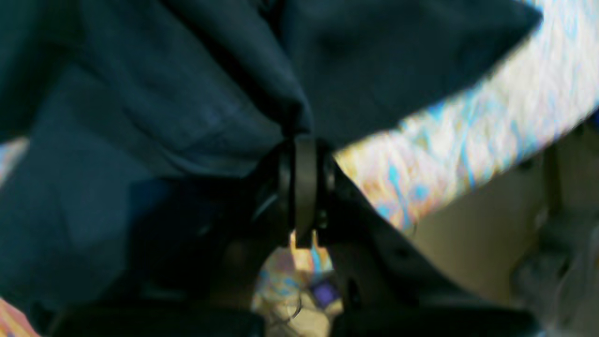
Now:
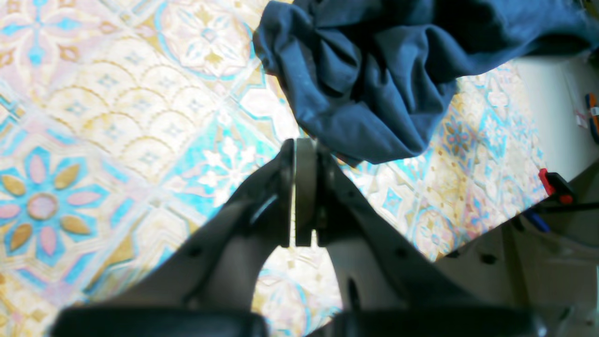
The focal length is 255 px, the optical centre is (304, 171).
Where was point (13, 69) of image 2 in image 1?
out of view
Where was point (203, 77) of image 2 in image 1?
out of view
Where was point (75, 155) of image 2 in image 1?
out of view
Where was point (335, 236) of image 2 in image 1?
on the gripper
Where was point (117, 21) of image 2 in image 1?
out of view
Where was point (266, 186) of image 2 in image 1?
on the gripper
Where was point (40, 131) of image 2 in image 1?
out of view
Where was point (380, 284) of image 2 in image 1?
on the gripper
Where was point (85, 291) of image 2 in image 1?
out of view
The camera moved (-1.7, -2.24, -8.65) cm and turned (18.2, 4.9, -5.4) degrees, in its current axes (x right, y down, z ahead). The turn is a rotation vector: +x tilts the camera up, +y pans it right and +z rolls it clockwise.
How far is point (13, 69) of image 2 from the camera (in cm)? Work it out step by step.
In image 1: out of view, so can't triangulate
Depth by eye ≈ 16.3 cm
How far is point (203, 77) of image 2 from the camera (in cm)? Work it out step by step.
In image 1: out of view, so can't triangulate
Depth by eye ≈ 22.5 cm
